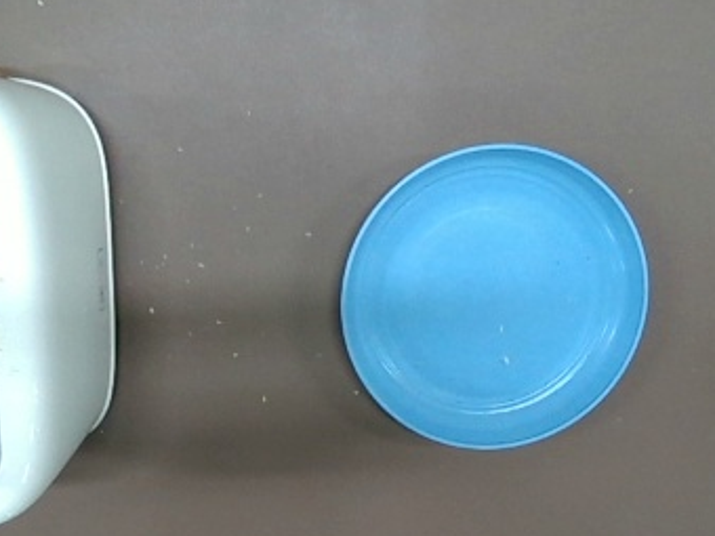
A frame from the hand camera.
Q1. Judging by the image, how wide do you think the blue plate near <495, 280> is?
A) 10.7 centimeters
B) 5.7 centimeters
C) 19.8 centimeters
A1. C

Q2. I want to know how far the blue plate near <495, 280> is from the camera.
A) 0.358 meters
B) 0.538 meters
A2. B

